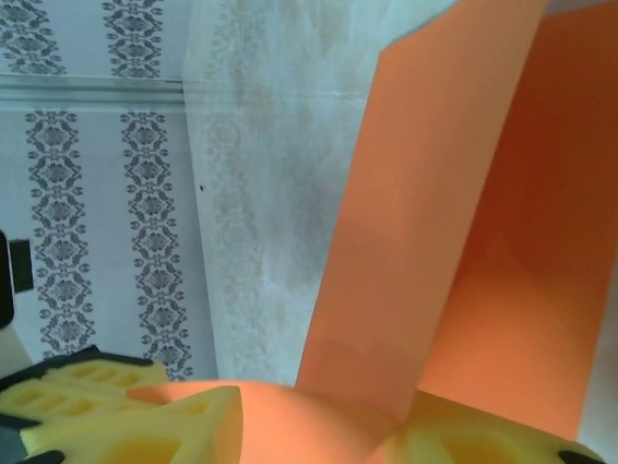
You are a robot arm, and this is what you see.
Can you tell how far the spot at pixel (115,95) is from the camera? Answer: Its depth is about 67.8 cm.
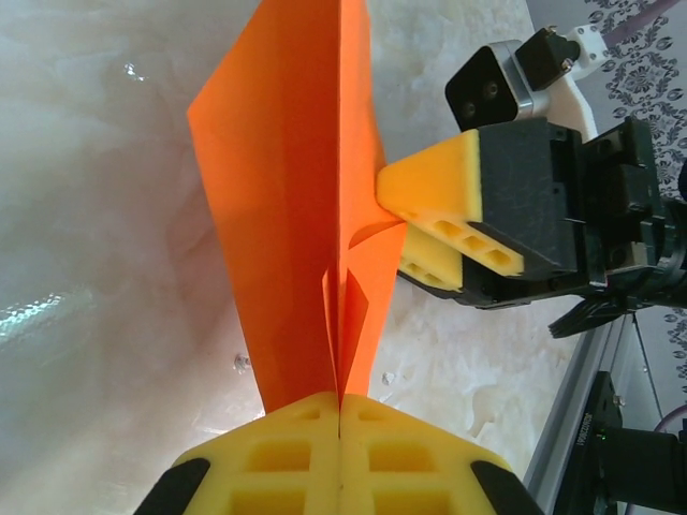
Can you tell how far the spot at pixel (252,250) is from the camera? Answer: Its depth is about 11.6 cm.
